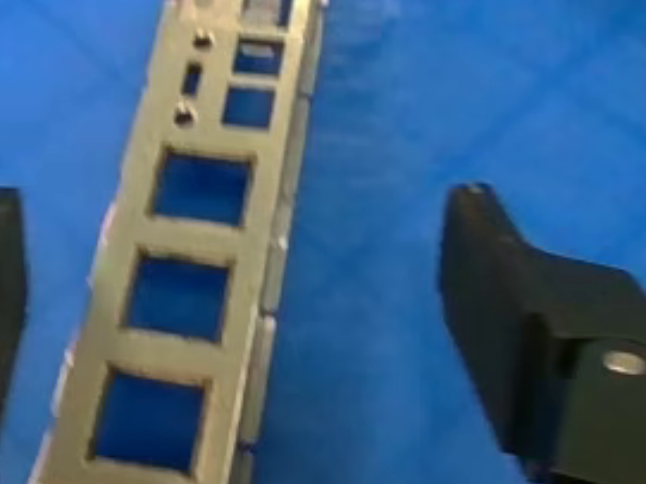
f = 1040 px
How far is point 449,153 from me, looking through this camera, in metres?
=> 0.208 m or so.
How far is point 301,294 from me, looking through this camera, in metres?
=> 0.191 m or so.
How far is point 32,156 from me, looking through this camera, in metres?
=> 0.205 m or so.
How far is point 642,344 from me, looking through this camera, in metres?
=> 0.131 m or so.
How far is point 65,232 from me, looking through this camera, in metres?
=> 0.196 m or so.
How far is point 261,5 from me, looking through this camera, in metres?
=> 0.204 m or so.
